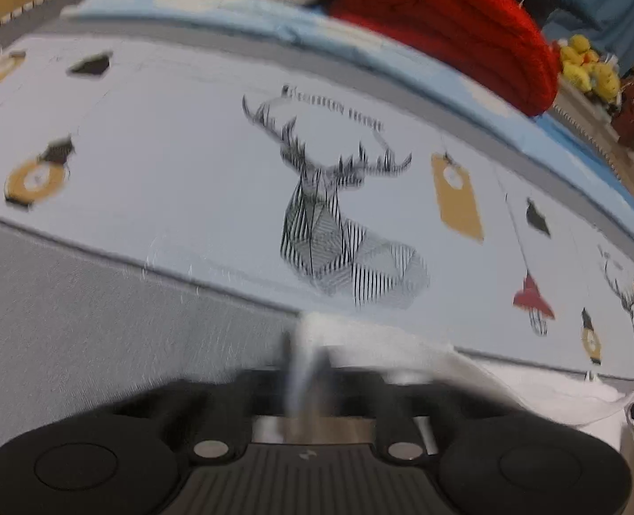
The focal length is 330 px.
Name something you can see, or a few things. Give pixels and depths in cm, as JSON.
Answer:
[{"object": "deer", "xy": [333, 234], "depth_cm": 25.1}, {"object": "sheet", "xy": [142, 177], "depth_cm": 22.2}]

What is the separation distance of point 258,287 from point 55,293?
13.4 centimetres

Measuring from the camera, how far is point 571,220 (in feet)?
1.511

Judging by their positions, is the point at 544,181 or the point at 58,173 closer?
the point at 58,173

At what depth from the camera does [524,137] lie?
53.3 cm

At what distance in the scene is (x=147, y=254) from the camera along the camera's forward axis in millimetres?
193

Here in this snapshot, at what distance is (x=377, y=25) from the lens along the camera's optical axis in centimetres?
54.0

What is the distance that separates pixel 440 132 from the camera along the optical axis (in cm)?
41.8

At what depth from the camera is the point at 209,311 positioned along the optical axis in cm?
18.9

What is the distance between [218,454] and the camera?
5.6 centimetres

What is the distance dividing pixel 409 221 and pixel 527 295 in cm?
15.8

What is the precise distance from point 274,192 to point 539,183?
0.483m

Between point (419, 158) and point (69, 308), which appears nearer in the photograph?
point (69, 308)

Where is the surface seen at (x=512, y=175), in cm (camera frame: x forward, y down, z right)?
(44.0, -13.1, 30.5)

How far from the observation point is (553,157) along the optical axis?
55.5 cm

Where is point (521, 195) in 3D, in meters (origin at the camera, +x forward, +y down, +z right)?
(0.415, -0.094, 0.300)

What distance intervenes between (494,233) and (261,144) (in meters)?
0.264

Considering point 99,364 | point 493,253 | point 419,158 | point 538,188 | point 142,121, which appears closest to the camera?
point 99,364
